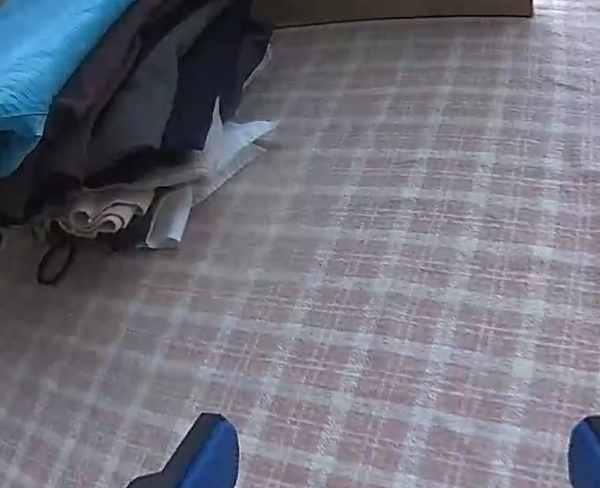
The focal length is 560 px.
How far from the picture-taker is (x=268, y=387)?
321mm

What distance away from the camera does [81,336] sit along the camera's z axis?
0.404m

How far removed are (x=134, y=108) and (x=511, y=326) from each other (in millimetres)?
311

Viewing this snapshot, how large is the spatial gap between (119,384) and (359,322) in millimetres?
172

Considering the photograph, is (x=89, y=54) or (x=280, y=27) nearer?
(x=89, y=54)

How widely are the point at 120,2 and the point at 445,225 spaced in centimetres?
32.4

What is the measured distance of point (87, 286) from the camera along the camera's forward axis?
43.6cm

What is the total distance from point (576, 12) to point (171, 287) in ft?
1.479

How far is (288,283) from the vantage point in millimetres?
363

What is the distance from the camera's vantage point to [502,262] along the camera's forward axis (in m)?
0.323

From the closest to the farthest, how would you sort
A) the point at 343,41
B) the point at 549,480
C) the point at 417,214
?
the point at 549,480 → the point at 417,214 → the point at 343,41

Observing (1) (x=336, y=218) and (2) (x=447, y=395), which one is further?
(1) (x=336, y=218)

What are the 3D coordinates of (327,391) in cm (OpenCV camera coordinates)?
(1.4, 8.3, 30.6)

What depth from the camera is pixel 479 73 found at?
44.2 centimetres

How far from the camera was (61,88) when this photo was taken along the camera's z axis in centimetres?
39.7

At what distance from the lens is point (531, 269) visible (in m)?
0.316

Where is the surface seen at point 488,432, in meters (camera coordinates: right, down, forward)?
(0.094, 0.096, 0.260)

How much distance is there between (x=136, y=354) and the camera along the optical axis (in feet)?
1.220

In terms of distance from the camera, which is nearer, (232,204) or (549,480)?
(549,480)

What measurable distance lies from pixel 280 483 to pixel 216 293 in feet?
0.473

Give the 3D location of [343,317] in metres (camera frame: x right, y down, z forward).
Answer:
(0.026, 0.044, 0.332)

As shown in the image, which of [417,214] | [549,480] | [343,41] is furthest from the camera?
[343,41]
